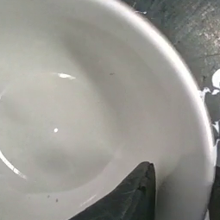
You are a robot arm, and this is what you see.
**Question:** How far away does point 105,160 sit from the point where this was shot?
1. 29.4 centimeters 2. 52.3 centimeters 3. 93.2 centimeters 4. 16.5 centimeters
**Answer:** 4

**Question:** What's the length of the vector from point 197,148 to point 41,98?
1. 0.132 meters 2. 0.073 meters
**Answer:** 2

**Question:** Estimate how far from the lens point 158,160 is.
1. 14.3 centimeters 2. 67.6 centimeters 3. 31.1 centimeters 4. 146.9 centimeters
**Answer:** 1

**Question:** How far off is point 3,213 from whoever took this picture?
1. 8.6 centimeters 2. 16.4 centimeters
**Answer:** 2

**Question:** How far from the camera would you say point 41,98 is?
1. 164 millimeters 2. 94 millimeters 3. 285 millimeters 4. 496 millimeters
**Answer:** 1

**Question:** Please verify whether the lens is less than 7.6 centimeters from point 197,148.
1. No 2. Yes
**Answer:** 1

